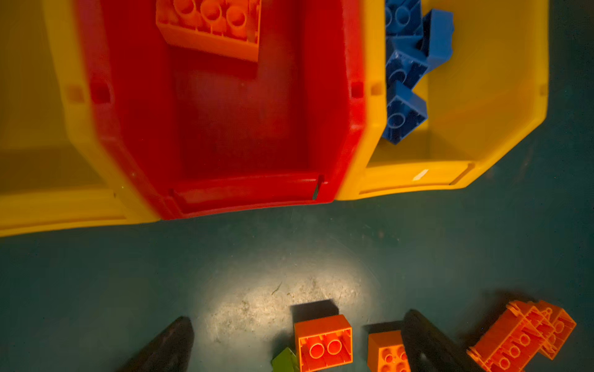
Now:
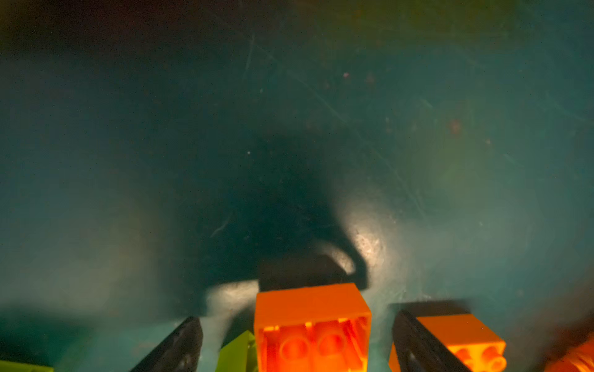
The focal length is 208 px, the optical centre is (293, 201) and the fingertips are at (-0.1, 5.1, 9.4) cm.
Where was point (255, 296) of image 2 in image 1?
[292, 325]
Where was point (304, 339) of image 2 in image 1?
[321, 344]
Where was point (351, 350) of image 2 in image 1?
[344, 349]
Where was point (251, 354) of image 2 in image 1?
[293, 359]
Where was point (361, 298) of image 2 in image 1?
[346, 321]
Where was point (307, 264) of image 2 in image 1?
[318, 306]
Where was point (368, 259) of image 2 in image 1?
[349, 301]
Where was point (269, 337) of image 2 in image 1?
[304, 345]
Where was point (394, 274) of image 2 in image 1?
[362, 309]
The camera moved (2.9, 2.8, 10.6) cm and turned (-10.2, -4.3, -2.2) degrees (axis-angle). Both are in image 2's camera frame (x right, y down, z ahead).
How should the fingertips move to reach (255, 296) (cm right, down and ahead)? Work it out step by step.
Match in image 1: (292, 325)
Lens distortion: small
Corrected for the turn = (292, 325) rotated by (10.2, 4.3, 2.2) degrees = (303, 280)
Shift in x = 303 − 255 = 48 px
Pixels from centre = 303 − 293 = 10 px
Depth = (focal length × move right − pixels from centre × move ahead) ÷ shift = (208 × 2.9 − 10 × 10.6) ÷ 48 = (603.2 − 106) ÷ 48 = 497.2 ÷ 48 = 10.4 cm
Right of the camera ≈ -1.9 cm
Down from the camera ≈ 4.4 cm
From the fingertips = (right, down, depth) − fingertips = (-1.9, 4.4, 10.4) − (-0.1, 5.1, 9.4) = (-1.8, -0.7, 1.0) cm
Would the fingertips close on that exact spot? maybe
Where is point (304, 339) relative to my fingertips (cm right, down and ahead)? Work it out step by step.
Match in image 1: (321, 344)
Lens distortion: small, but non-square pixels can throw off triangulation
Estimated depth ≈ 8.8 cm
Right of the camera ≈ 0.5 cm
Down from the camera ≈ 5.4 cm
From the fingertips = (right, down, depth) − fingertips = (0.5, 5.4, 8.8) − (-0.1, 5.1, 9.4) = (0.6, 0.3, -0.6) cm
Would the fingertips close on that exact spot? yes
